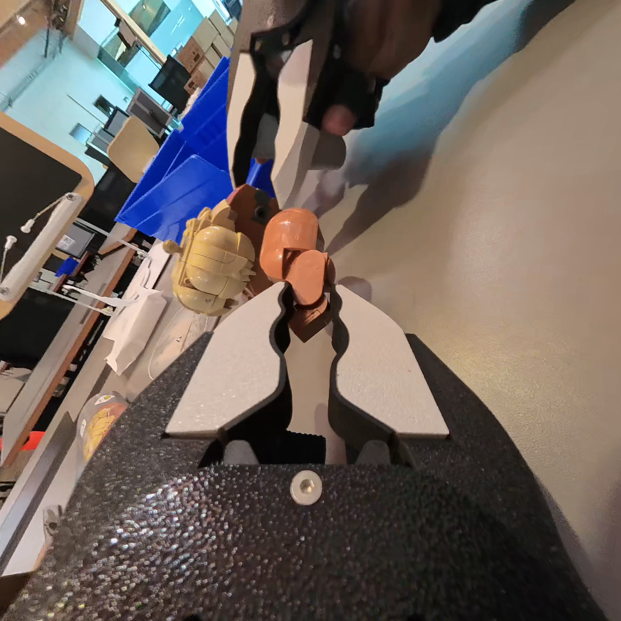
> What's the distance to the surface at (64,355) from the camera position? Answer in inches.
The surface at (64,355) sits about 53.4 in away.
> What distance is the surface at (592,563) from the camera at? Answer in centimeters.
Its depth is about 8.1 cm.
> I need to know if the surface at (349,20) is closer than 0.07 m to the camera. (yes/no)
no
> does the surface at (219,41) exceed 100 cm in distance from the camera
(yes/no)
yes
